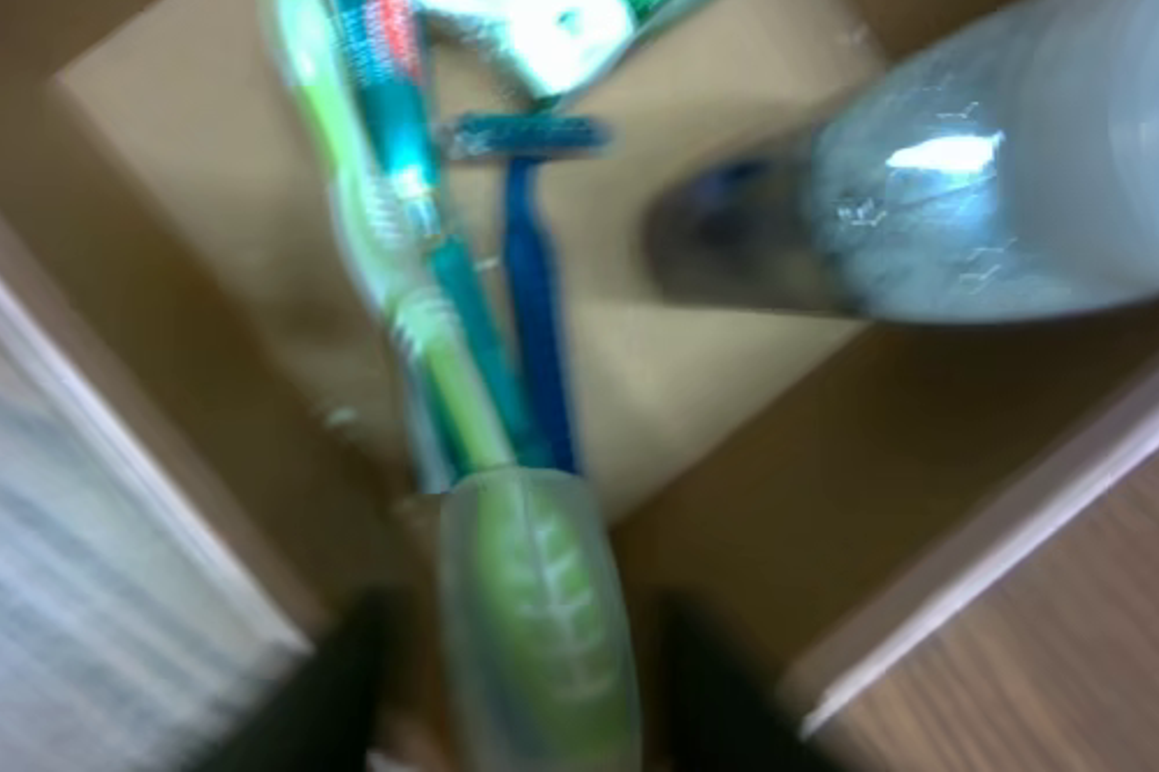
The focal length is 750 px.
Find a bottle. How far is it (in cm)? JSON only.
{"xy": [1021, 188], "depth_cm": 10.6}
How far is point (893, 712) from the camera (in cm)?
22.5
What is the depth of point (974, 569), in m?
0.11
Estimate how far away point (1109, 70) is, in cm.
9.5
